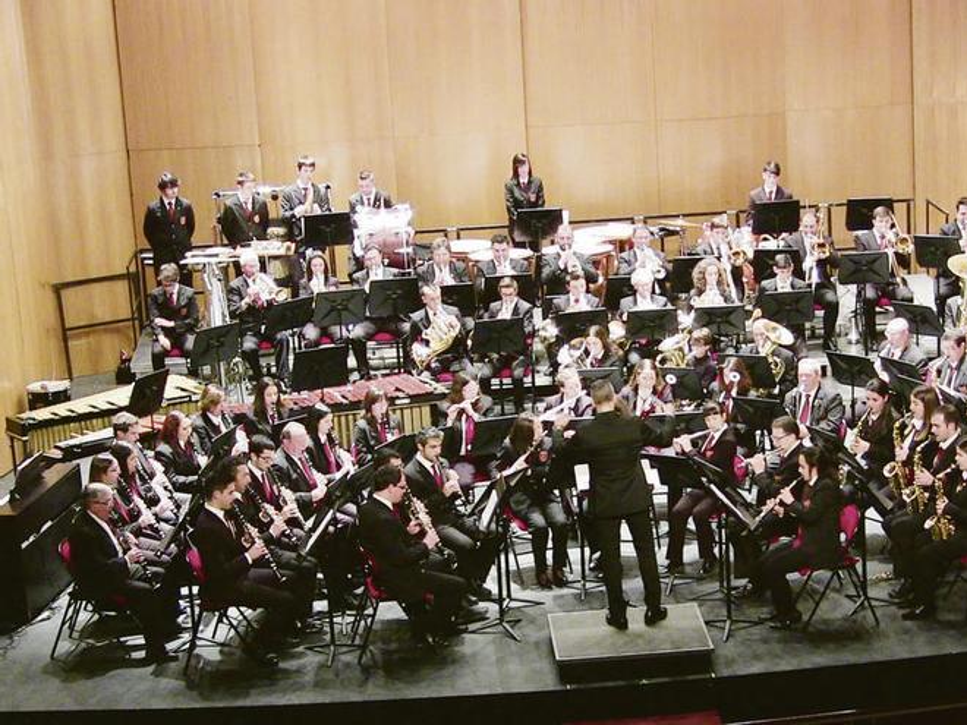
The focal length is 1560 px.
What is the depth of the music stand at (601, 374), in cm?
1141.4
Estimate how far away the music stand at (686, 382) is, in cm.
1124.2
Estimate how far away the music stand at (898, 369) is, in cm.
1101.2
